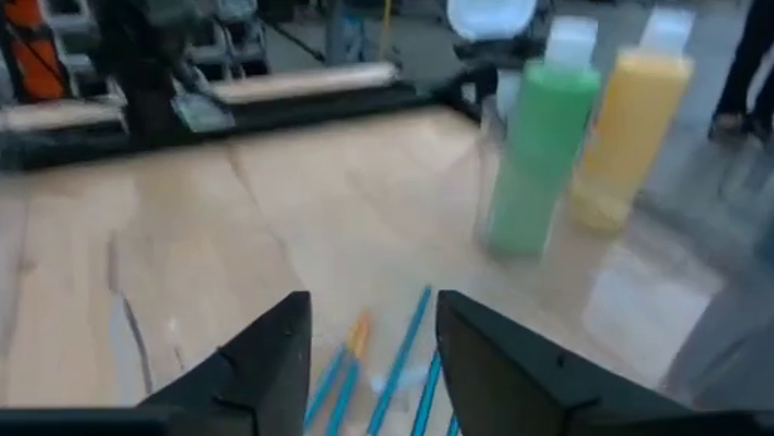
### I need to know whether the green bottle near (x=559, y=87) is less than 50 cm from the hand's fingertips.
yes

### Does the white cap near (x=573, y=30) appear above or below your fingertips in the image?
The white cap near (x=573, y=30) appears above the fingertips in the image.

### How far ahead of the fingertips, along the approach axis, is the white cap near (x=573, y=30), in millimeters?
I'd say 225 mm.

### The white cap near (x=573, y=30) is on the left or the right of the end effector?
Right for the white cap near (x=573, y=30).

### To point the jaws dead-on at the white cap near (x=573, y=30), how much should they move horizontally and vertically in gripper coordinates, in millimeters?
The alignment correction needed for the white cap near (x=573, y=30) in gripper coordinates is 143 mm to the right and 65 mm up.

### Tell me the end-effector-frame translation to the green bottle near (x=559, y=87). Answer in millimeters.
Go 136 mm to the right, 32 mm up and 217 mm forward.

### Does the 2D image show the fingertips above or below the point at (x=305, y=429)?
The fingertips appear above the point at (x=305, y=429) in the 2D image.

